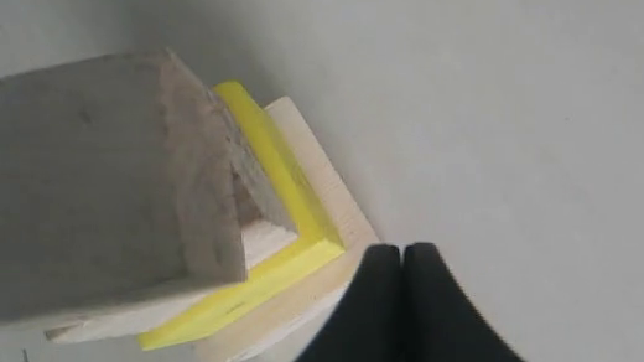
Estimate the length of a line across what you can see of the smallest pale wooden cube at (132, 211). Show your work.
True size ≈ 4.1 cm
Opposite edges: (100, 58), (152, 300)
Size in pixels = √((152 − 100)² + (300 − 58)²) = 248 px
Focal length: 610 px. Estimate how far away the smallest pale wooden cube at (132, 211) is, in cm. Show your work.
Distance from the camera = focal length × true size ÷ size in pixels = 610 × 4.1 ÷ 248 = 10.1 cm
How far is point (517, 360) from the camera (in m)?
0.078
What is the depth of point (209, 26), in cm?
35.4
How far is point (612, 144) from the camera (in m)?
0.323
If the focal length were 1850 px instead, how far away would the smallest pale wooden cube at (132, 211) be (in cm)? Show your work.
Distance from the camera = focal length × true size ÷ size in pixels = 1850 × 4.1 ÷ 248 = 30.6 cm
